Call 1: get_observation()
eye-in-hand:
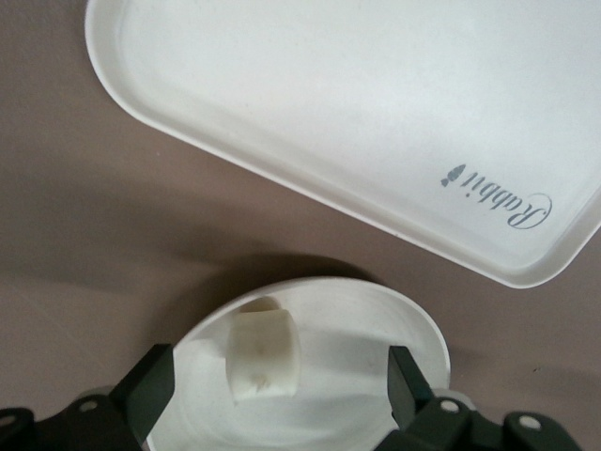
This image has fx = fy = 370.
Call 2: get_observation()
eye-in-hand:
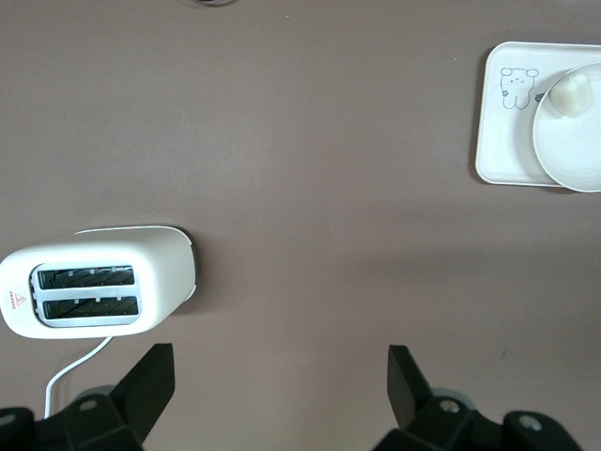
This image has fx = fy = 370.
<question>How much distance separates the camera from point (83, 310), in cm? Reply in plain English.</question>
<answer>The estimated depth of point (83, 310) from the camera is 52.2 centimeters.</answer>
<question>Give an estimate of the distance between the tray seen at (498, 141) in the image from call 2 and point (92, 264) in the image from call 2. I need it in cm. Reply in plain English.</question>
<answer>The tray seen at (498, 141) in the image from call 2 and point (92, 264) in the image from call 2 sit about 63.6 centimeters from each other.</answer>
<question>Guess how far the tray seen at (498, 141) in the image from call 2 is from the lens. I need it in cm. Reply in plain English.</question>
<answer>The camera depth at the tray seen at (498, 141) in the image from call 2 is 58.7 centimeters.</answer>
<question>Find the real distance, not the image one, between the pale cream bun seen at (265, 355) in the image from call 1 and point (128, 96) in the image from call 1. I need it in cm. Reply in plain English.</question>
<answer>The distance of the pale cream bun seen at (265, 355) in the image from call 1 from point (128, 96) in the image from call 1 is about 13.3 centimeters.</answer>
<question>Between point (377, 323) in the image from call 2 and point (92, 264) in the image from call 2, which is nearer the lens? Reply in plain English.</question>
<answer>Between point (92, 264) in the image from call 2 and point (377, 323) in the image from call 2, the one closer to the camera is point (92, 264) in the image from call 2.</answer>
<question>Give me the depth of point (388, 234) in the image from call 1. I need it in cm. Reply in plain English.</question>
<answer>The distance between the lens and point (388, 234) in the image from call 1 is 21.6 centimeters.</answer>
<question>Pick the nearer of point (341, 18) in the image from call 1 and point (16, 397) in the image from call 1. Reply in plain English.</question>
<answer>In the comparison between point (341, 18) in the image from call 1 and point (16, 397) in the image from call 1, the closer to the camera is point (341, 18) in the image from call 1.</answer>
